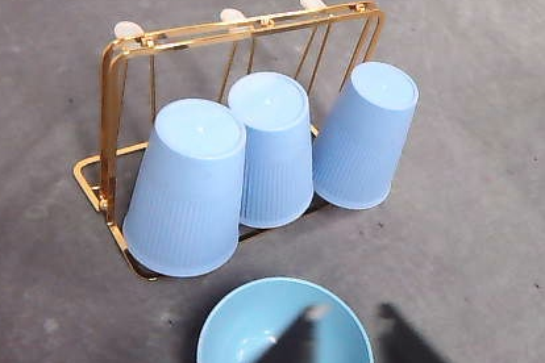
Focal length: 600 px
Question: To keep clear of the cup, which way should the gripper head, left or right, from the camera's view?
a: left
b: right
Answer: b

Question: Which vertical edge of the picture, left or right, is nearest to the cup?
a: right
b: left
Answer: b

